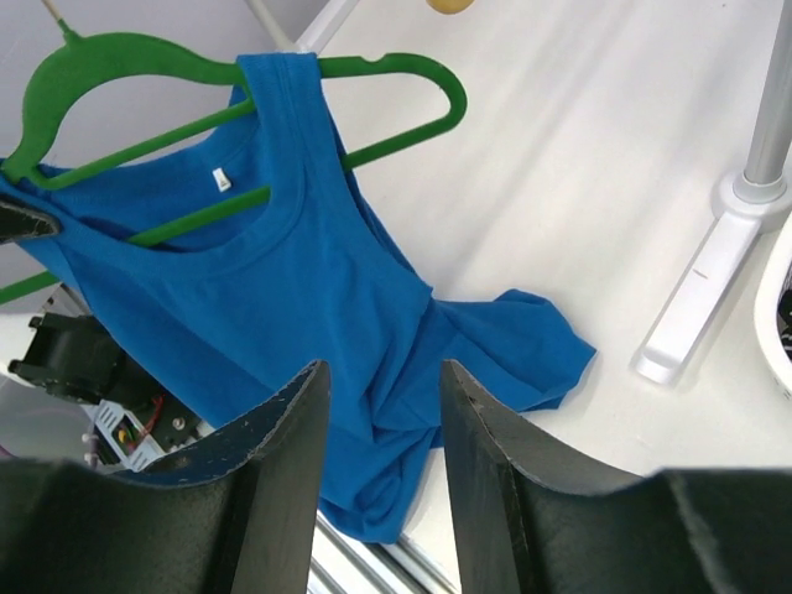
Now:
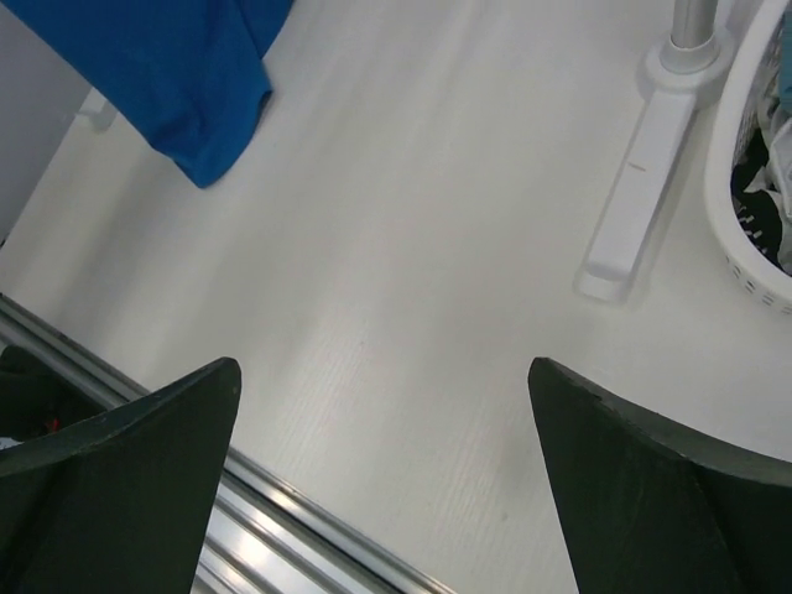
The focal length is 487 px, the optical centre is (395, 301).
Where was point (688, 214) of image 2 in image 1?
[740, 321]
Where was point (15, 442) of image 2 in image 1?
[124, 409]
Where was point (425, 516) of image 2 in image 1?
hidden
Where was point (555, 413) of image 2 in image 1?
on the gripper
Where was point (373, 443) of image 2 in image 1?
[433, 468]
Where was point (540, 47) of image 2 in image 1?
[628, 156]
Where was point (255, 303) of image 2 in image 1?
hidden
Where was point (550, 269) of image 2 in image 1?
[611, 346]
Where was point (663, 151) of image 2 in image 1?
[725, 265]
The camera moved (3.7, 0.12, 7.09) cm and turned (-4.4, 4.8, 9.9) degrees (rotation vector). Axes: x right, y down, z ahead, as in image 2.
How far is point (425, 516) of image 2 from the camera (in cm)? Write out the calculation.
In image 1: hidden, so can't triangulate
Depth by eye ~ 34.1 cm
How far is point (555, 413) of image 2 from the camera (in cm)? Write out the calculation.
In image 1: it moves with the camera, so can't triangulate
Depth by eye ~ 12.9 cm
